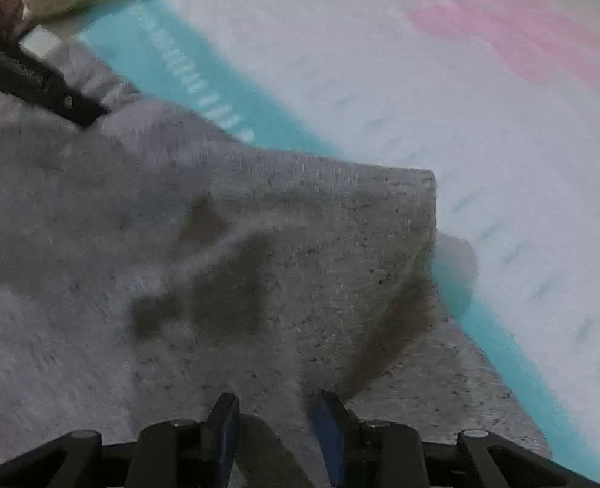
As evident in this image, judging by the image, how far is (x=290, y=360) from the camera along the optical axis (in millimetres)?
143

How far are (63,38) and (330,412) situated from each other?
45.7cm

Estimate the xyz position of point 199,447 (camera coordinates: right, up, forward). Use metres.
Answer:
(-0.021, -0.043, 0.088)

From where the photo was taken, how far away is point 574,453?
0.137 meters

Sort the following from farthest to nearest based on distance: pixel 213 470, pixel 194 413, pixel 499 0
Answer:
pixel 499 0 → pixel 194 413 → pixel 213 470

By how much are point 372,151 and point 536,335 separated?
127mm

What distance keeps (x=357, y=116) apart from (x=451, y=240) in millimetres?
101

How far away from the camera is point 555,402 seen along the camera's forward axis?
0.150 m

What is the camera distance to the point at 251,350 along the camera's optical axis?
0.478 ft

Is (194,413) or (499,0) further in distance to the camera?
(499,0)

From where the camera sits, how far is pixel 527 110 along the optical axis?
0.259m

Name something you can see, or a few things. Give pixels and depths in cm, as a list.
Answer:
- pants (158, 261): 17.9 cm

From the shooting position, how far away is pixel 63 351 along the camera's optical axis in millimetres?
159

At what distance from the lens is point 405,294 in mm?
158

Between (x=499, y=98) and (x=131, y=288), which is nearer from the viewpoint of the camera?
(x=131, y=288)

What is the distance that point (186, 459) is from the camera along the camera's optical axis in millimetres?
82

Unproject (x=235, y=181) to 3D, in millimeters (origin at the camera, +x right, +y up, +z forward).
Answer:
(-28, 27, 192)
